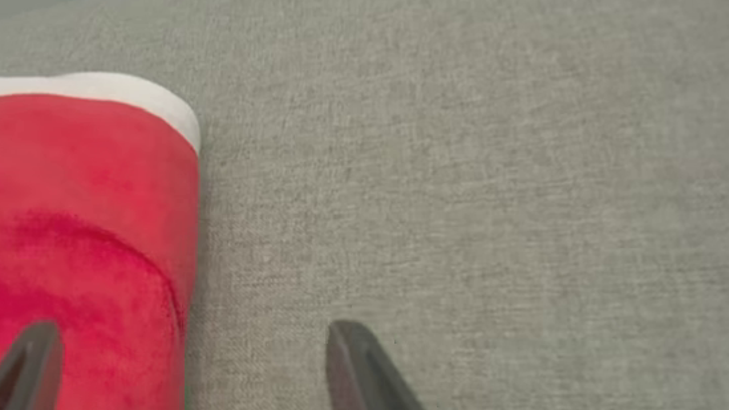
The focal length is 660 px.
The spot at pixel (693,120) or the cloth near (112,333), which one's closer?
cloth near (112,333)
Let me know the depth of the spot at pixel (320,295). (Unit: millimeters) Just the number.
160
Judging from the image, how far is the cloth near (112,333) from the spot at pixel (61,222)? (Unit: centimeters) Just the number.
2.9
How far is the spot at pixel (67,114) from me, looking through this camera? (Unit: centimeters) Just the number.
15.9
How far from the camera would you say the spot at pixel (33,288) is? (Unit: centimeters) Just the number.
12.8
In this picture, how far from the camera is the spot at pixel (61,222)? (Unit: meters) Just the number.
0.135
